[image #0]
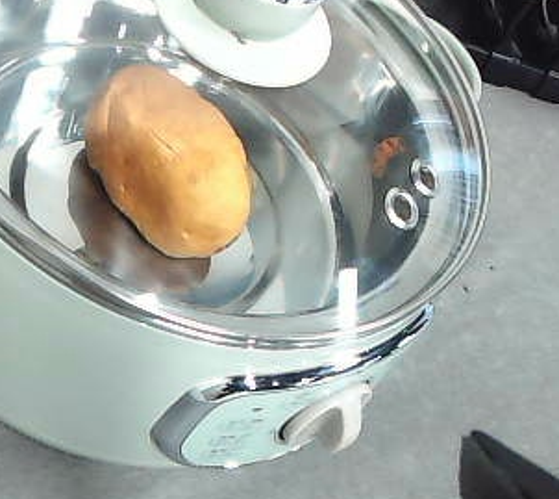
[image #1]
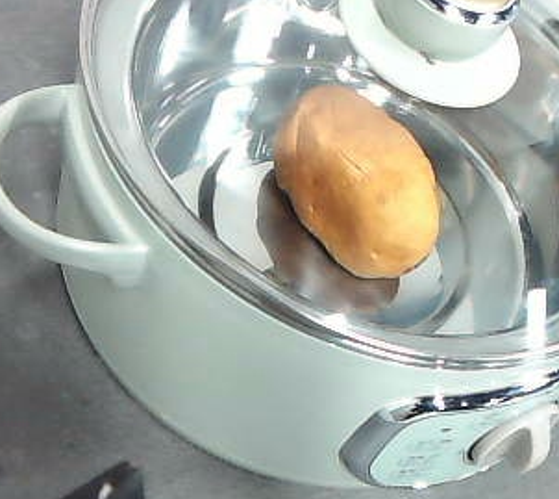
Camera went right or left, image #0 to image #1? left
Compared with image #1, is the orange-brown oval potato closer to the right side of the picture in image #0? no
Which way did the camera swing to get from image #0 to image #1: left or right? left
